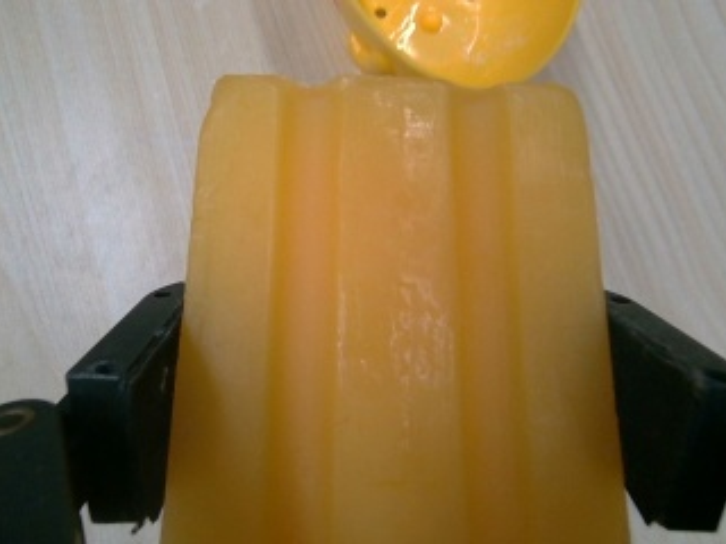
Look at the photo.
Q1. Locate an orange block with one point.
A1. (x=391, y=318)

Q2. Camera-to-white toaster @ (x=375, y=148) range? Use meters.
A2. I'd need a view that shows the white toaster, and this one doesn't.

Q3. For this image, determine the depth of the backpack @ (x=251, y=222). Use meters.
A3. I can't tell, because I don't see any backpack.

